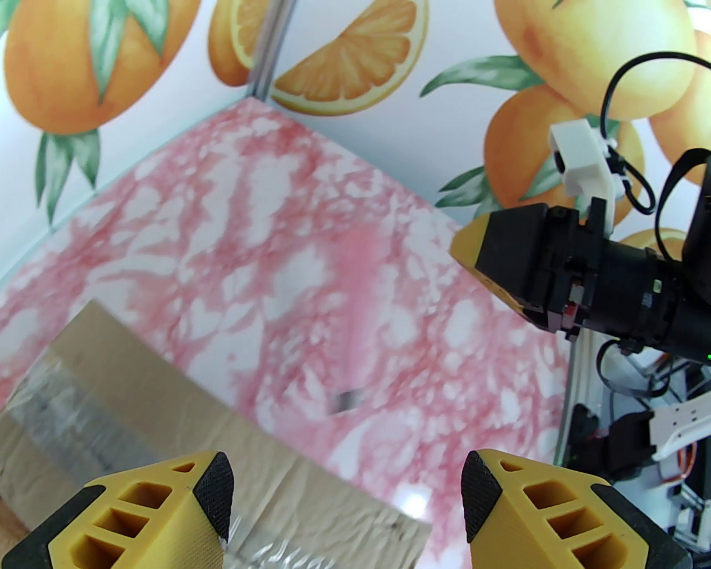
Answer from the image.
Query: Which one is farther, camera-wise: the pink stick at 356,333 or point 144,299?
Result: pink stick at 356,333
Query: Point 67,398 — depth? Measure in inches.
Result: 5.5
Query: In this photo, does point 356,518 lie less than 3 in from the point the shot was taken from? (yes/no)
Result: no
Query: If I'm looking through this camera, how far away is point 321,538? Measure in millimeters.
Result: 154
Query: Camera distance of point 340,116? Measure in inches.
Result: 23.6
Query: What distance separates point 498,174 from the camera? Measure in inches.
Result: 21.3
